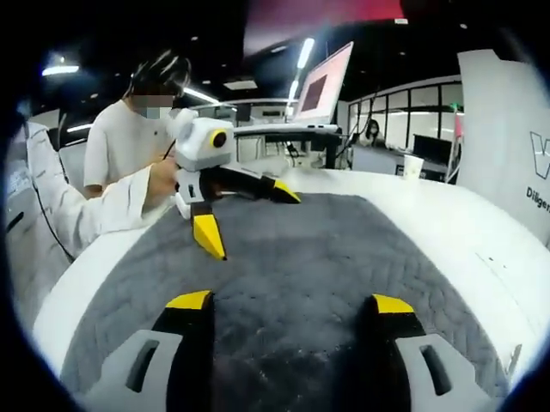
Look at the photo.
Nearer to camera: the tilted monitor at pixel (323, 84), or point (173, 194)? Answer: Point (173, 194) is the nearer one.
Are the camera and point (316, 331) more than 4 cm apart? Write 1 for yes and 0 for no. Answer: 1
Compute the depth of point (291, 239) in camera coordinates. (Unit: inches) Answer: Maybe 8 in.
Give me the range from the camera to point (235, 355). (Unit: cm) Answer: Around 8 cm.
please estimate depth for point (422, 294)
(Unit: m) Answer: Approximately 0.11 m.
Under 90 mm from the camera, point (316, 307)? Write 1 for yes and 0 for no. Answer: 0
